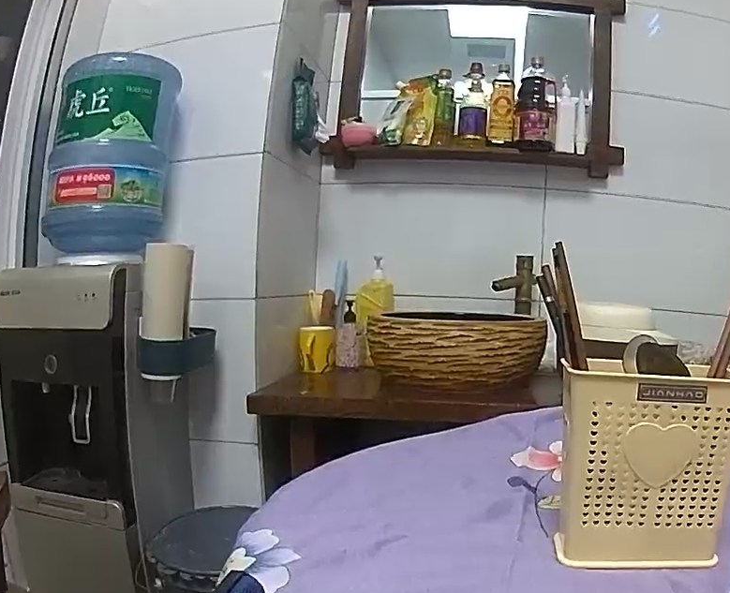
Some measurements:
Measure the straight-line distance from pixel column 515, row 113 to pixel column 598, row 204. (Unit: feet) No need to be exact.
Approx. 1 foot.
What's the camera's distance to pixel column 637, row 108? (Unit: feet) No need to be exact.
Approx. 5 feet.
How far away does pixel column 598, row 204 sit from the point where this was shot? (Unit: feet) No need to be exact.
Approx. 5 feet.
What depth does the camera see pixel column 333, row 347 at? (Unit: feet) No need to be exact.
Approx. 5 feet.
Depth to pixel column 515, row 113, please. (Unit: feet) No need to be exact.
Approx. 4 feet.
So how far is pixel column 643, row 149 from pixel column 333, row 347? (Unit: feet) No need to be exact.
Approx. 3 feet.
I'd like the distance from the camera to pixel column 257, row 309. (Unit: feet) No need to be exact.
Approx. 4 feet.
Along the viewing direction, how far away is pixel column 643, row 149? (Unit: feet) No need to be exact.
Approx. 4 feet.
